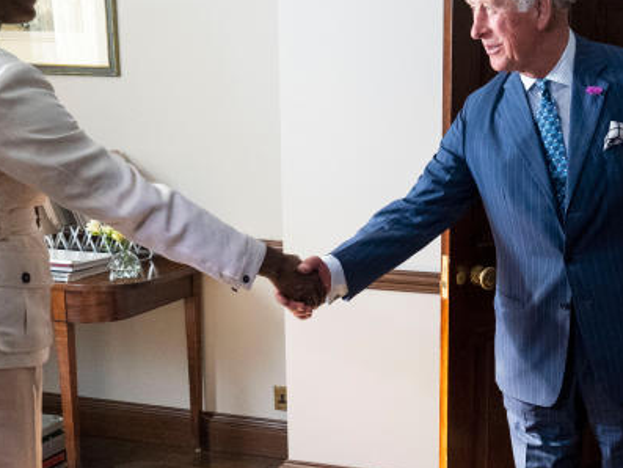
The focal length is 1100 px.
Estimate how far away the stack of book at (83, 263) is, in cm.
396.3
